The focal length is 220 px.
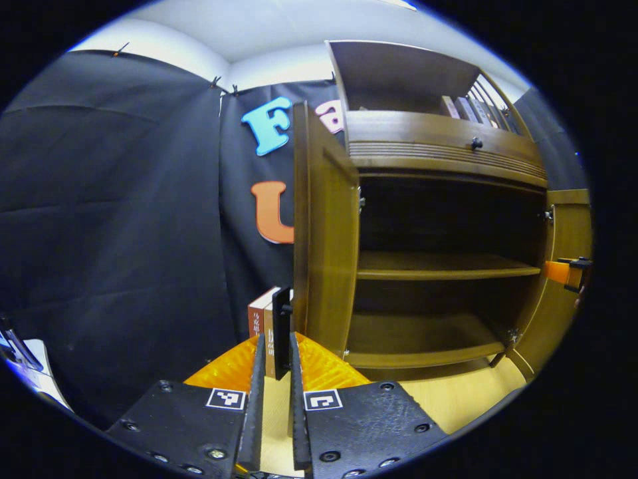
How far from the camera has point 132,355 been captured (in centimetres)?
41.3

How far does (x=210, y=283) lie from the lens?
0.754m

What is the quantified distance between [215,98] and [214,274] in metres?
0.932

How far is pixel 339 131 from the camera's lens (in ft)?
2.666

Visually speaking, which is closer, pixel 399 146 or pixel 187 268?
pixel 399 146

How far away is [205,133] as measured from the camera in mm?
694

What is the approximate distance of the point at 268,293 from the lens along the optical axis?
1.623ft

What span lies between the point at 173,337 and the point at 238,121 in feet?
3.622

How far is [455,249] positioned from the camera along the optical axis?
62.5 centimetres

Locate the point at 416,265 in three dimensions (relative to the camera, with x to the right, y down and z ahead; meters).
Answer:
(0.231, 0.066, 0.461)

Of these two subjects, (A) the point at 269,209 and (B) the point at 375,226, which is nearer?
(B) the point at 375,226

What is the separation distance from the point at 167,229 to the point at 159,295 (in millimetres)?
266

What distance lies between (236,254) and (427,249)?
76.1 centimetres

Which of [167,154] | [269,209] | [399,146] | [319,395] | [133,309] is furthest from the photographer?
[269,209]

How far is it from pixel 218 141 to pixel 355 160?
28.26 inches

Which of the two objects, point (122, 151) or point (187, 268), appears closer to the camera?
point (122, 151)

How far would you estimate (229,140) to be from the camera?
0.788 m

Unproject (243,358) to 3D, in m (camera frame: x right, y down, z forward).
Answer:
(-0.041, 0.078, 0.099)

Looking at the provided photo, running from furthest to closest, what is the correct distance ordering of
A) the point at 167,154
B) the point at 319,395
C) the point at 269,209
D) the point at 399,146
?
the point at 269,209 > the point at 167,154 > the point at 399,146 > the point at 319,395

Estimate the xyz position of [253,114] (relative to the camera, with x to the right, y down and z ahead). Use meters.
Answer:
(-0.281, -0.674, 0.803)

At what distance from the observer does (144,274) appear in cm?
50.9

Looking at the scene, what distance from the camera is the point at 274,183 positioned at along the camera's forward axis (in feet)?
2.675

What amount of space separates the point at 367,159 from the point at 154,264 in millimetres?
709
